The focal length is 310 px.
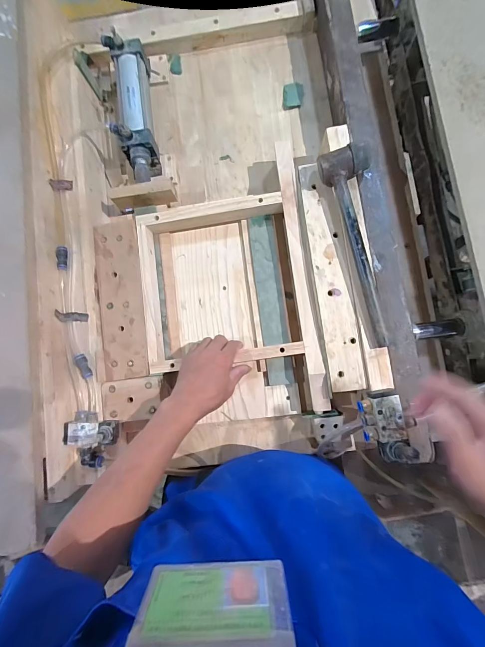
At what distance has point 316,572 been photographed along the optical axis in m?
0.24

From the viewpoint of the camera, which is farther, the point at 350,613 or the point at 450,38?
the point at 450,38

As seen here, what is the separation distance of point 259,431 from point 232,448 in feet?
0.20

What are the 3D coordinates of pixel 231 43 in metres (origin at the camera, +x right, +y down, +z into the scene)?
(-0.024, -0.590, 0.648)

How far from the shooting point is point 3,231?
0.48m

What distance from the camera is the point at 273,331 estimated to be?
0.57 meters

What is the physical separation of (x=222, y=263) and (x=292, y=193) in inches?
7.06

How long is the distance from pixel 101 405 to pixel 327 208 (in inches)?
20.14

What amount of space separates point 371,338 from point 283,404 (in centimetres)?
19.3

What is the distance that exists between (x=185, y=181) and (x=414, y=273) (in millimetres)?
489

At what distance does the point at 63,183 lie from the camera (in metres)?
0.55

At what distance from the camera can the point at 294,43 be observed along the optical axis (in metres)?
0.64

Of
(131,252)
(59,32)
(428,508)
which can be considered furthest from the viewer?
(428,508)

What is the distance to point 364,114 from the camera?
1.742 feet

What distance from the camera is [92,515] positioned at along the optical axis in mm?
337

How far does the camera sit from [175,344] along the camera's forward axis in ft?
1.92

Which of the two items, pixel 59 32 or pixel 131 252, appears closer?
pixel 131 252

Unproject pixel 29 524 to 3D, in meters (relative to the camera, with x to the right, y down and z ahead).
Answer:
(-0.296, 0.279, 0.428)

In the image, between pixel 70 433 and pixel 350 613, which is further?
pixel 70 433

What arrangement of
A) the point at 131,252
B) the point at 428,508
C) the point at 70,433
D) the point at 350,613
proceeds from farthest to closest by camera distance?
1. the point at 428,508
2. the point at 131,252
3. the point at 70,433
4. the point at 350,613

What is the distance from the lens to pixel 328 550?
264 millimetres

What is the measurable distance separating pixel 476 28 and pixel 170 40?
1.834 ft

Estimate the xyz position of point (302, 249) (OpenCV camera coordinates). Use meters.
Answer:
(0.105, -0.129, 0.536)
